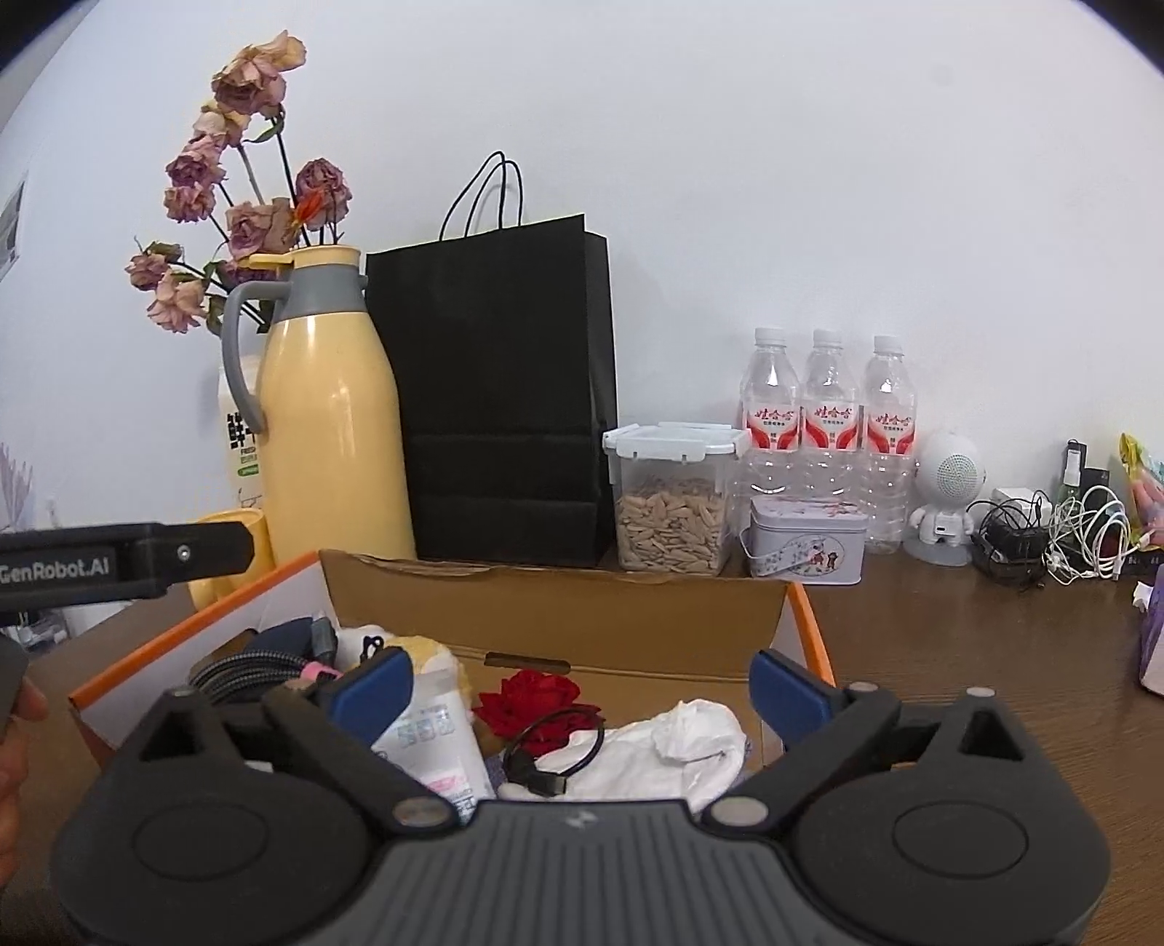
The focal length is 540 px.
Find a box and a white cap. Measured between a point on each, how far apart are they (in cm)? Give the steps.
Box: at (673, 474), depth ≈ 45.4 cm
White cap: at (882, 343), depth ≈ 46.6 cm
Gap in the image plane ≈ 26.8 cm
Depth gap = 46.6 - 45.4 = 1.2 cm
Distance = sqrt(gap in the image plane^2 + depth gap^2) = sqrt(26.8^2 + 1.2^2) = 26.8 cm
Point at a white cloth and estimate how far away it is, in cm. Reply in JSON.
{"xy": [681, 753], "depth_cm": 16.5}
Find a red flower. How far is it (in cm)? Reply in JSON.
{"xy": [531, 694], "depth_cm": 25.4}
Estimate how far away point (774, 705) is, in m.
0.12
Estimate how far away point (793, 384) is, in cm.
49.8
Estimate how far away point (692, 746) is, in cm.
16.4
